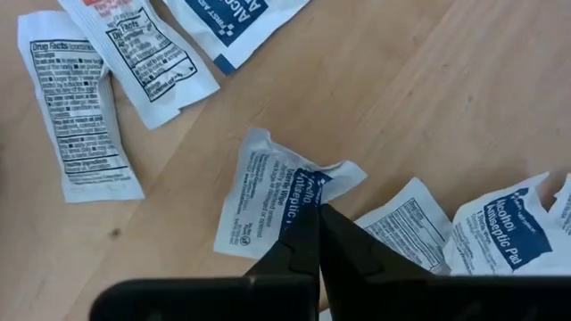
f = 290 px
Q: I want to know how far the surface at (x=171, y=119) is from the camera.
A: approx. 96 mm
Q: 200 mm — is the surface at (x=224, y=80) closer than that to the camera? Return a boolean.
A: true
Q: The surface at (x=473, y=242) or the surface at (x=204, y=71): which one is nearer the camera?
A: the surface at (x=204, y=71)
